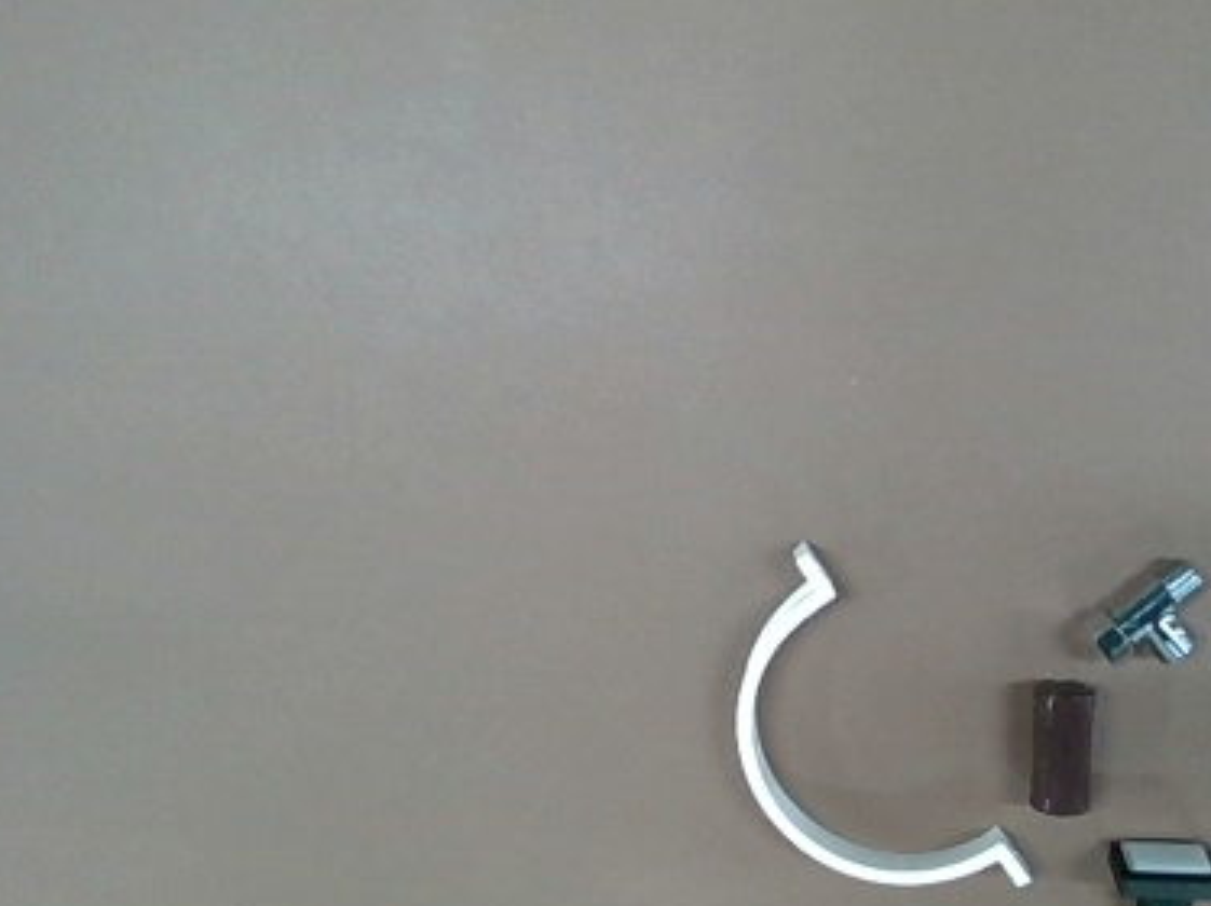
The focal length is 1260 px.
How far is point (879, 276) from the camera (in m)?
0.600
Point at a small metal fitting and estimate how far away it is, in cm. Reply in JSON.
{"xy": [1141, 613], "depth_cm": 59.7}
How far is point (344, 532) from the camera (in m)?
0.639
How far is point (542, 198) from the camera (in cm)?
60.6
